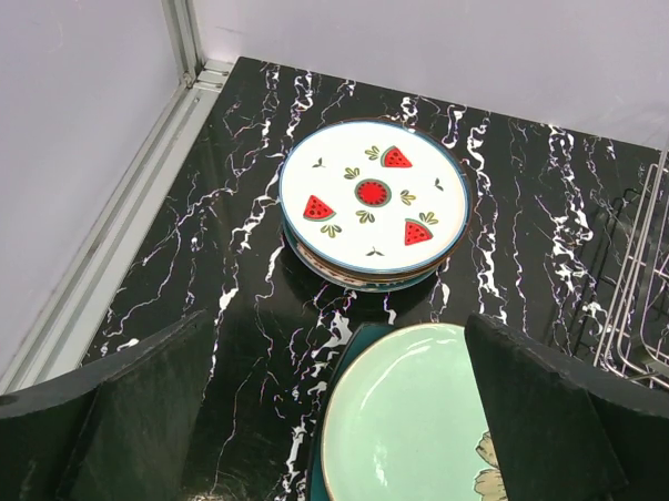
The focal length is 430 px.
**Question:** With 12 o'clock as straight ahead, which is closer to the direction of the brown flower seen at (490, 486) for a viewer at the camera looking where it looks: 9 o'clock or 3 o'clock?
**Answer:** 3 o'clock

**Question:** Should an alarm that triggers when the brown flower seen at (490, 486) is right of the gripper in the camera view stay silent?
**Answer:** no

